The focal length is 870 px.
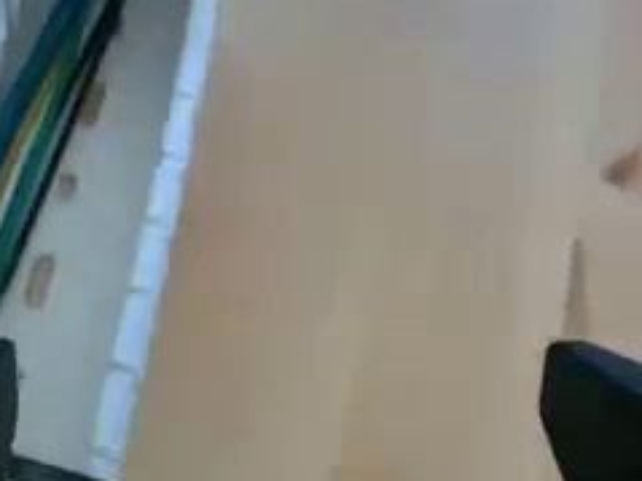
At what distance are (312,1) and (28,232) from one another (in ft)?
0.345

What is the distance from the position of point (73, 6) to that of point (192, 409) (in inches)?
4.38

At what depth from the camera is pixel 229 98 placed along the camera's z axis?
0.741ft

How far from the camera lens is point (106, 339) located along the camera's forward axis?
0.191m

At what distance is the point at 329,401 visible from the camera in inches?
7.76

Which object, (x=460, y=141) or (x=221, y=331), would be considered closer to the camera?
(x=221, y=331)

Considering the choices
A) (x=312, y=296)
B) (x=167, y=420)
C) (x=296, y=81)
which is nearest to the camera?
(x=167, y=420)

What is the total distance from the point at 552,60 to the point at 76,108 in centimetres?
13.4

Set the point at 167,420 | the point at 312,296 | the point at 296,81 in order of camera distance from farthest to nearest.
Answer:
the point at 296,81
the point at 312,296
the point at 167,420

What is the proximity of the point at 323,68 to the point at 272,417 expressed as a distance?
0.318 ft

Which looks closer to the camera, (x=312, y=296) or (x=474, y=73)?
(x=312, y=296)

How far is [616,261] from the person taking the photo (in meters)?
0.231

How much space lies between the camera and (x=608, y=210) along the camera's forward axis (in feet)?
0.779

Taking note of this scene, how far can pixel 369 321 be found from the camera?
208mm

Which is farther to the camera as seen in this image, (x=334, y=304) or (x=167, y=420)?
(x=334, y=304)

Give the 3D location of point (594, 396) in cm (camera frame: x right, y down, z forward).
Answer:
(2.8, 1.6, 9.5)

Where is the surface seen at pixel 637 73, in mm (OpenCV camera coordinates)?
(87, -47, 261)

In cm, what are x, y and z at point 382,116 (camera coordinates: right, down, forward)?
(1.5, -3.3, 23.4)

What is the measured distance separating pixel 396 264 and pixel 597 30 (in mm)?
102

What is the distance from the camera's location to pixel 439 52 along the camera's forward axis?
0.248m

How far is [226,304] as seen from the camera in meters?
0.201

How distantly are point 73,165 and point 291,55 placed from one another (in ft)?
0.222

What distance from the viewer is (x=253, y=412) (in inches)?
7.56
